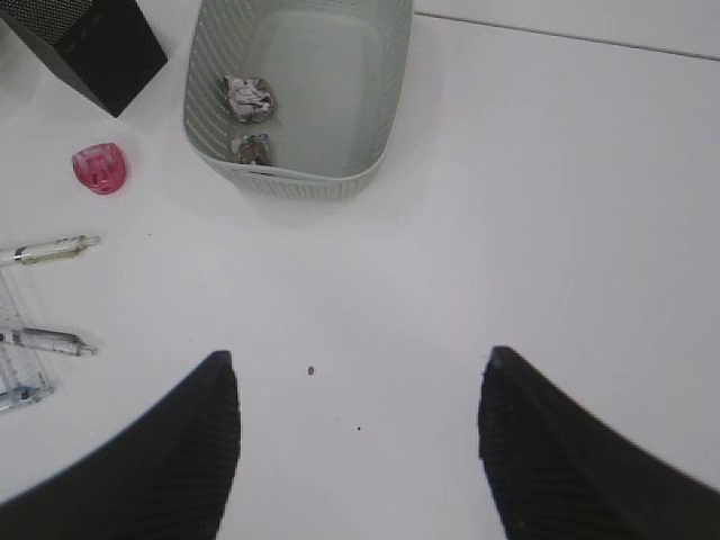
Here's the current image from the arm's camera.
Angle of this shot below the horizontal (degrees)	79
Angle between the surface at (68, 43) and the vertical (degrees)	4
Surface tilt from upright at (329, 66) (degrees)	89
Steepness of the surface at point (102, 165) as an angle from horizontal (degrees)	5
